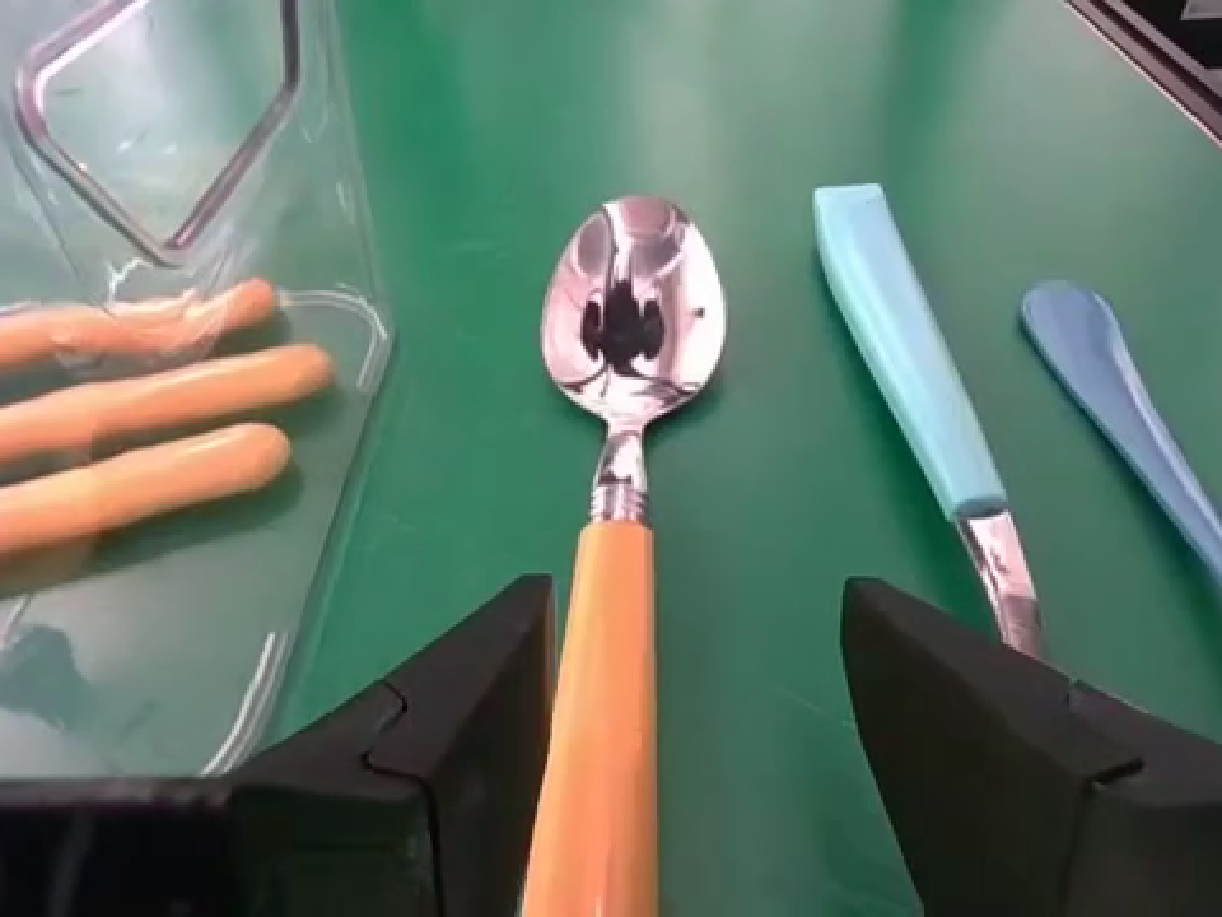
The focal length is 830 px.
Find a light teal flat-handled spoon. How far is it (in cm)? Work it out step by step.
Pixel: (912, 360)
Endpoints: (901, 434), (972, 404)
Apparent size = √((972 − 901)² + (434 − 404)²) = 77 px
Actual size ≈ 1.4 cm
Depth = focal length × actual size ÷ apparent size = 830 × 1.4 ÷ 77 = 15.1 cm
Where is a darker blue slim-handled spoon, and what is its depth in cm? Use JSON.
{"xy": [1154, 459], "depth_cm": 15.5}
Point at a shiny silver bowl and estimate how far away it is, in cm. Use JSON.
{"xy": [632, 319], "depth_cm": 17.7}
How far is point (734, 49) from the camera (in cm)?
32.2
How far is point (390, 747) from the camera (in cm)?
6.2
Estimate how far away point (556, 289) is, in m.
0.187
